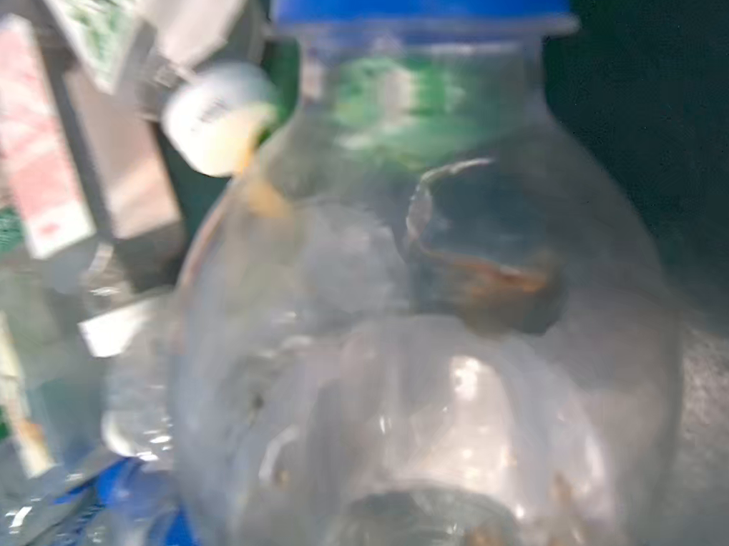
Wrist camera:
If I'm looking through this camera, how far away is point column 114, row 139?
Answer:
It's roughly 225 millimetres from the lens.
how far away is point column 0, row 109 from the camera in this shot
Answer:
About 228 millimetres from the camera.
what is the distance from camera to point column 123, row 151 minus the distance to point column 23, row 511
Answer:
-110 millimetres.
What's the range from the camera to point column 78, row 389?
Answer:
244 millimetres, roughly.
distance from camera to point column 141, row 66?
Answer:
The camera is 175 millimetres from point column 141, row 66.
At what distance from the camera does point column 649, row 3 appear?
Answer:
Approximately 114 millimetres.
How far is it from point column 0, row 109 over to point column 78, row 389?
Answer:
Around 124 millimetres, point to point.
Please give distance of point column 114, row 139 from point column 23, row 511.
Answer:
Approximately 239 millimetres.
